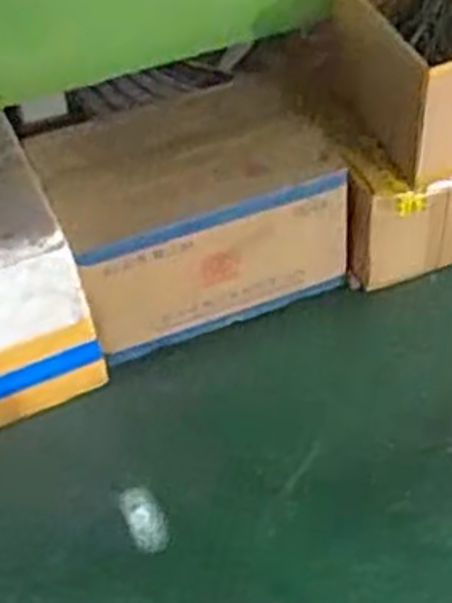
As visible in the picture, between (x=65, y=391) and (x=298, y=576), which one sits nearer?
(x=298, y=576)

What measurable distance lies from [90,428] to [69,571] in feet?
0.745

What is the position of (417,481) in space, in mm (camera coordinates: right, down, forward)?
(293, 277, 1428)

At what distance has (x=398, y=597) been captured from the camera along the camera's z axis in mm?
1253

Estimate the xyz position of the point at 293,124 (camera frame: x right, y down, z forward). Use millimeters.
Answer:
(107, -274, 1516)

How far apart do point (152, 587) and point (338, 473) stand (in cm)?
33.6

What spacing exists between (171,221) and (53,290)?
0.186 meters

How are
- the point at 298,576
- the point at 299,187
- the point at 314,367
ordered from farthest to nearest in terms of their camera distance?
the point at 314,367, the point at 299,187, the point at 298,576

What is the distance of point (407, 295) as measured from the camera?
1686mm

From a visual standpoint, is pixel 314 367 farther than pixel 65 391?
Yes

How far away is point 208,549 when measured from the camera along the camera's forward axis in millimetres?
1342

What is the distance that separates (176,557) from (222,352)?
39.2 centimetres

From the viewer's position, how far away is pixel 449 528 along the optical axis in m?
1.327

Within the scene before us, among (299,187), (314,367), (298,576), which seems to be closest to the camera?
(298,576)

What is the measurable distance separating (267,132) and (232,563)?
2.153ft

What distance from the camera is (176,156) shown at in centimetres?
149.6

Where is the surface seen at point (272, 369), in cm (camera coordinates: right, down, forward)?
(7.9, 11.5, 161.7)

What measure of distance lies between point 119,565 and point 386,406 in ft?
1.768

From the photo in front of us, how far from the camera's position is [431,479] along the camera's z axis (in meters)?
1.427

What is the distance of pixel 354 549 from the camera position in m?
1.317

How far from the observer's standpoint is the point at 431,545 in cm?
130.9

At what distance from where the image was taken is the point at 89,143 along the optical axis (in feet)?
4.954
